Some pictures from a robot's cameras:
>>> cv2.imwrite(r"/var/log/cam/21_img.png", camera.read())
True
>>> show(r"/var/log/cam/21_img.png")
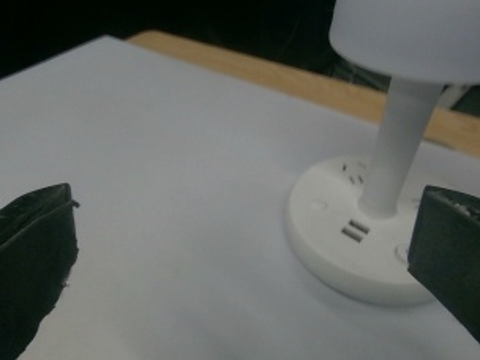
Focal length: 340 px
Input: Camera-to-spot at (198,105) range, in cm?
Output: 40.3 centimeters
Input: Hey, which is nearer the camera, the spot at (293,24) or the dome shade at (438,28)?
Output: the dome shade at (438,28)
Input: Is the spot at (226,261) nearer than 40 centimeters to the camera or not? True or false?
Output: true
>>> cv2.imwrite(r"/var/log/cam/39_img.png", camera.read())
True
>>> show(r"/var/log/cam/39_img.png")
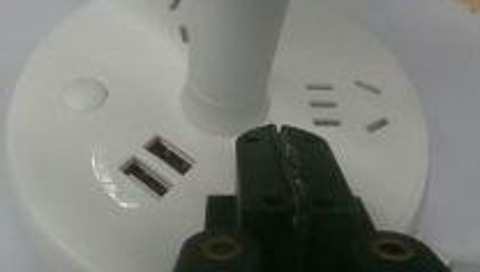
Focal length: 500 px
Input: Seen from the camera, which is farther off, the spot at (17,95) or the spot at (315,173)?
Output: the spot at (17,95)
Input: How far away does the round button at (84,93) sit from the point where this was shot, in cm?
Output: 13.4 centimeters
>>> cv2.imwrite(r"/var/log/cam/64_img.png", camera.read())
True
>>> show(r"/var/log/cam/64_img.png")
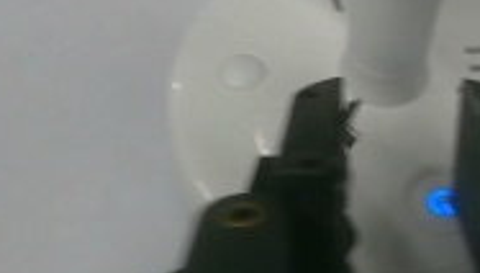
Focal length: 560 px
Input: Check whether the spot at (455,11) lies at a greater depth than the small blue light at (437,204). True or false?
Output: true
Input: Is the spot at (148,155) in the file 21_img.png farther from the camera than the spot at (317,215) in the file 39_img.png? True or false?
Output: true
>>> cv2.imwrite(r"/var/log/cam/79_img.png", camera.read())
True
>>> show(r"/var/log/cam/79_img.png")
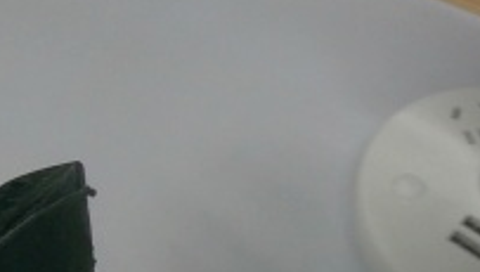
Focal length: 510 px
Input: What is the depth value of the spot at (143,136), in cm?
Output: 26.6 centimeters
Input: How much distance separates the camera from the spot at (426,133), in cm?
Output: 20.6 centimeters
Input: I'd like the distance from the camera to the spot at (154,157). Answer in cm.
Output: 25.6 centimeters
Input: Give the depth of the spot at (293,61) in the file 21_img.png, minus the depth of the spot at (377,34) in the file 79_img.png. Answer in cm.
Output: 140.0 centimeters
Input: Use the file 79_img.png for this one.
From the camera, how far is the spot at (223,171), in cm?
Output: 24.4 centimeters
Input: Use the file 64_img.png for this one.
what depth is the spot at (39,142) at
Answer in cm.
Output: 18.3 centimeters
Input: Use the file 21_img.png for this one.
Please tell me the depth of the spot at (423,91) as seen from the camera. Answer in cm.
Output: 17.1 centimeters
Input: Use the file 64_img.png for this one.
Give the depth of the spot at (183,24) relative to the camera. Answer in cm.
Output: 20.2 centimeters
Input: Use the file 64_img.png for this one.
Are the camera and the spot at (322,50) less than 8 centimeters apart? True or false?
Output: false
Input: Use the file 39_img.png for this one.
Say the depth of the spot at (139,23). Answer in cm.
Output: 15.1 centimeters
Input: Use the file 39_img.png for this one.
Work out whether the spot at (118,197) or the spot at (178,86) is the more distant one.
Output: the spot at (178,86)
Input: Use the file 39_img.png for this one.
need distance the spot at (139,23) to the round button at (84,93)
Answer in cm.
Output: 3.0 centimeters
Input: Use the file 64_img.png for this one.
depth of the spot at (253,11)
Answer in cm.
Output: 16.2 centimeters
